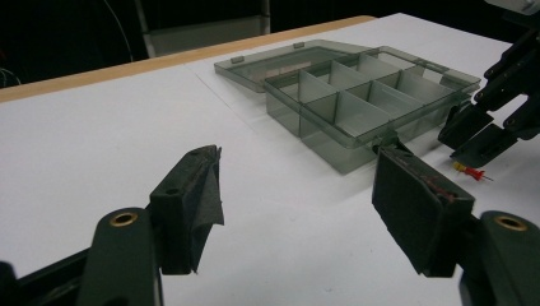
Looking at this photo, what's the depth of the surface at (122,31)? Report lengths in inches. 57.5 inches
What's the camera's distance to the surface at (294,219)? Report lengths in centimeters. 20.7 centimeters
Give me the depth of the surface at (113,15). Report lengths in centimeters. 140.6 centimeters
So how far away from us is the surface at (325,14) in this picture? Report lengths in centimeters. 156.0 centimeters
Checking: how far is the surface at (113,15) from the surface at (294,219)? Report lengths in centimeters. 163.8 centimeters
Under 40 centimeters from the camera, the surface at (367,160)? Yes
